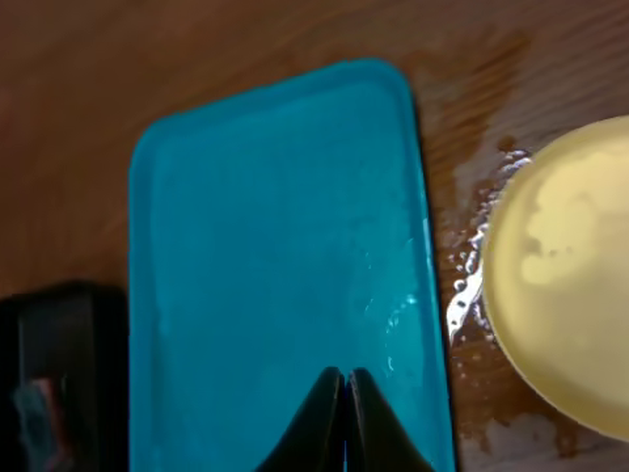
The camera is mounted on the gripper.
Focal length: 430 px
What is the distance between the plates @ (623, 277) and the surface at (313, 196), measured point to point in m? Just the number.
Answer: 0.233
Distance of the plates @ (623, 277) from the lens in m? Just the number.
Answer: 0.253
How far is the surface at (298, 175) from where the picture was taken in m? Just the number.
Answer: 0.376
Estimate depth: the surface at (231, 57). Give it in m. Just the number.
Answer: 0.433
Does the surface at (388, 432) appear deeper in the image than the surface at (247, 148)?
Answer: no
